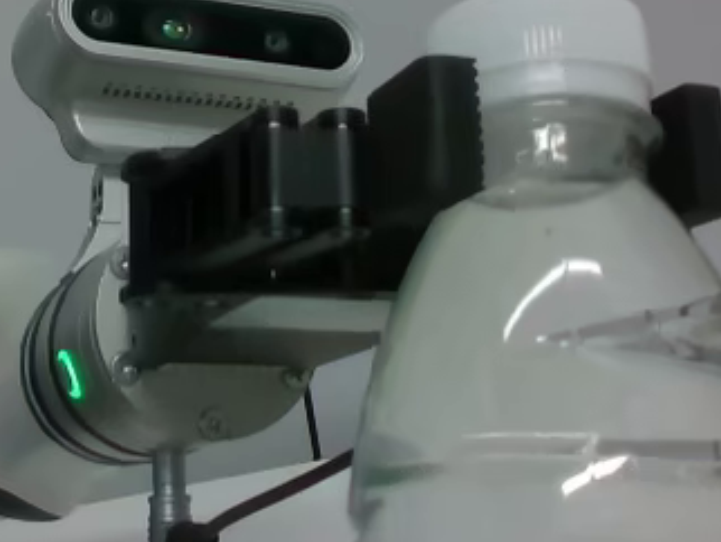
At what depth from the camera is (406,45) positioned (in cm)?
74.2

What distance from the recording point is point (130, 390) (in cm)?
30.9

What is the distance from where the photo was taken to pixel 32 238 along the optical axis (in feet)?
2.37

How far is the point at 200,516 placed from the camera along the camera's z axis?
0.74 metres

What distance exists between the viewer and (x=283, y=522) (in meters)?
0.72

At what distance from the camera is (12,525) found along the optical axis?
75.3 cm

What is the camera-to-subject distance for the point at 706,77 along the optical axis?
2.522 ft

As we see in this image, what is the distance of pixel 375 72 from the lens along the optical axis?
29.25 inches
